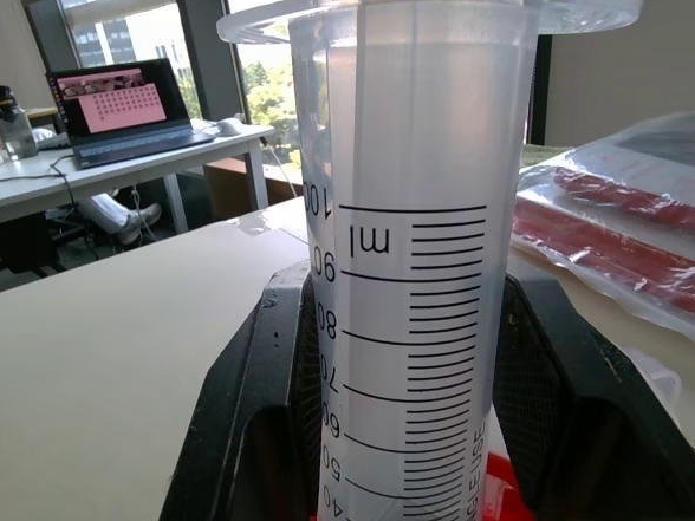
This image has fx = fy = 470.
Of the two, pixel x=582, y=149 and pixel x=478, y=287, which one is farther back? The more distant is pixel x=582, y=149.
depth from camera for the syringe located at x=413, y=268 0.066 metres or so.
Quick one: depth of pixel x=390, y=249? Its depth is about 0.066 metres.
